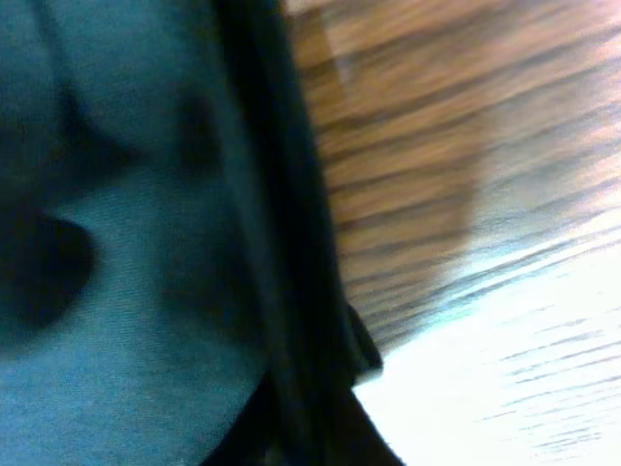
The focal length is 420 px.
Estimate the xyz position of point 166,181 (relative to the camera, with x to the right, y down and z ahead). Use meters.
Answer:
(-0.025, -0.009, 0.072)

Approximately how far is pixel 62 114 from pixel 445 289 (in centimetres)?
7.6

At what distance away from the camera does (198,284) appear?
3.21 inches

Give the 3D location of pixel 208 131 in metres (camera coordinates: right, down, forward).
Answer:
(-0.017, -0.017, 0.068)

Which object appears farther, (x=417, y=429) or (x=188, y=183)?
(x=417, y=429)

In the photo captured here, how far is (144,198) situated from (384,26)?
4.9cm

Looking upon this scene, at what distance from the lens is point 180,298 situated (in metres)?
0.083

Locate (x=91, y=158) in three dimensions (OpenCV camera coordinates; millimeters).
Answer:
(-37, -13, 70)

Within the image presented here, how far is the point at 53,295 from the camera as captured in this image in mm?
83

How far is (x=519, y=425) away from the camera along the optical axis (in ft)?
0.322

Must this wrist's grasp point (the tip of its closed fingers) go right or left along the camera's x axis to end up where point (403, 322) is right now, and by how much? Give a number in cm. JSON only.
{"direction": "right", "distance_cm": 2.1}

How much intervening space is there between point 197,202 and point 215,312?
24 mm

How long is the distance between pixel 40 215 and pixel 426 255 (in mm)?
72

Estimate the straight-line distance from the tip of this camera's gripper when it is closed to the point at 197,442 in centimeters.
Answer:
3.1

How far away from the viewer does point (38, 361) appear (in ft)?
0.299

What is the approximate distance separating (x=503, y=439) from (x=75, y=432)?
4.10 inches

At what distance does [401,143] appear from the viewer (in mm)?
72

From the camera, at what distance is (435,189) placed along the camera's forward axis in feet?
0.245

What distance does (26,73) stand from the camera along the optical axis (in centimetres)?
6.4

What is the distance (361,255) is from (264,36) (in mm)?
42

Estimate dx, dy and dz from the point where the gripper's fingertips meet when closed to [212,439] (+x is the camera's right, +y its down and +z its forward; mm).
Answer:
(-21, 15, 5)

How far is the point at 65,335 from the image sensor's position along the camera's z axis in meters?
0.088
